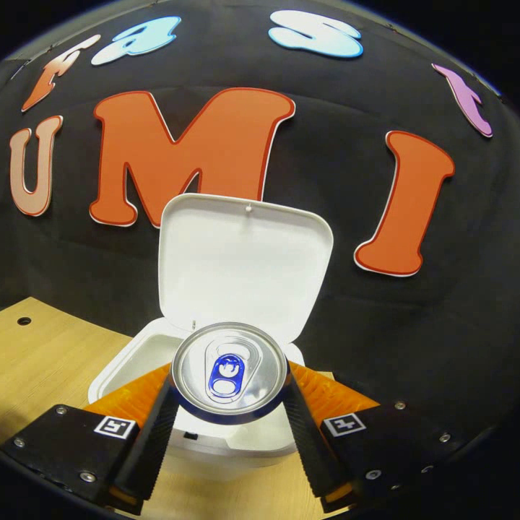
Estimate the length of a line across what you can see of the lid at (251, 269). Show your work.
Actual span ≈ 19.3 cm
Edge pixels: (159, 256), (322, 280)
Span in the image = √((322 - 159)² + (280 - 256)²) = 165 px
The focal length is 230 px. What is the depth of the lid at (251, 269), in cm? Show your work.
Depth = focal length × actual span / span in the image = 230 × 19.3 / 165 = 26.9 cm
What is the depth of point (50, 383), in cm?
37.1
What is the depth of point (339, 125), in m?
0.262
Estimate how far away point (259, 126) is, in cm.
28.5
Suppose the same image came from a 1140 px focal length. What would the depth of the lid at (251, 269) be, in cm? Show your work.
Depth = focal length × actual span / span in the image = 1140 × 19.3 / 165 = 133.3 cm
